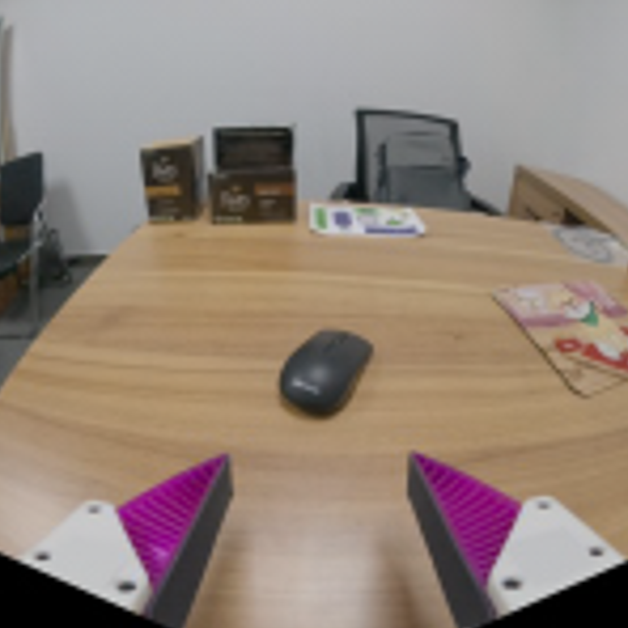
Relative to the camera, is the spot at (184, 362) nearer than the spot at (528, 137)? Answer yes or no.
Yes
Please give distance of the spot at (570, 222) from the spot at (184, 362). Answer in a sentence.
My estimate is 4.0ft.
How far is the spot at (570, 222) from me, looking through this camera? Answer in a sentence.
It's 3.3ft away.
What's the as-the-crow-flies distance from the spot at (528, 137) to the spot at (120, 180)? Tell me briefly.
Around 7.1ft, point to point.
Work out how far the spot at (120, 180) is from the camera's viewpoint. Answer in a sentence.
It's 5.7ft away.
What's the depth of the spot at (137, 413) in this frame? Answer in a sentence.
Its depth is about 0.9ft.
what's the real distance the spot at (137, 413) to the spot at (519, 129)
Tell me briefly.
Best guess: 6.5ft.
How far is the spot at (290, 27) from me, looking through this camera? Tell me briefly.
4.3ft or so.
